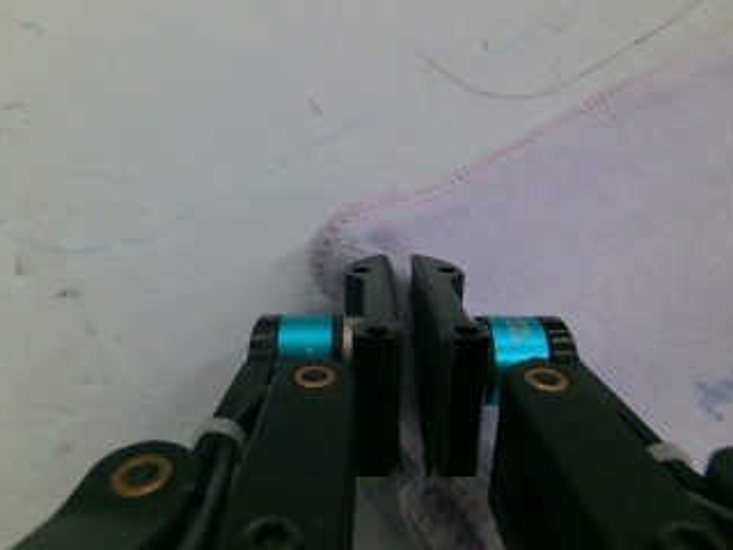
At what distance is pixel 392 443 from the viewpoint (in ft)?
0.262

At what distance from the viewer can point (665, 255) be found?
0.134 metres

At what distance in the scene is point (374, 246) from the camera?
110mm

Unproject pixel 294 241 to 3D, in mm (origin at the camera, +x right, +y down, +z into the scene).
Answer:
(-18, -8, 126)

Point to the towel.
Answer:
[644, 230]

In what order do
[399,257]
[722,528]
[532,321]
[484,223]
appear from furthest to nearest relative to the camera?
1. [484,223]
2. [399,257]
3. [532,321]
4. [722,528]

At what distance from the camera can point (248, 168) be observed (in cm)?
13.5

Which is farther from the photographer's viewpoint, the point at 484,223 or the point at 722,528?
the point at 484,223

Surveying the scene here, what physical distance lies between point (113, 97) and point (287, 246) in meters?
0.073

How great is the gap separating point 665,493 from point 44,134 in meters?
0.159

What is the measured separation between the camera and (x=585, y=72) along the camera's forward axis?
166mm

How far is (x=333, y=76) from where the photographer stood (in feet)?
0.508

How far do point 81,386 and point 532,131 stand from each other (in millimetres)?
138

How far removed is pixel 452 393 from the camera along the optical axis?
0.077m

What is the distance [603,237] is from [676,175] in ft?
0.118

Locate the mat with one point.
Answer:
(578, 228)

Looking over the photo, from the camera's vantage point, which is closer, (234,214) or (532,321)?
(532,321)

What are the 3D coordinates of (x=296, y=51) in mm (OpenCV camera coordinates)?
(-23, -72, 159)

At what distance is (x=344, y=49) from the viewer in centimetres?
16.1
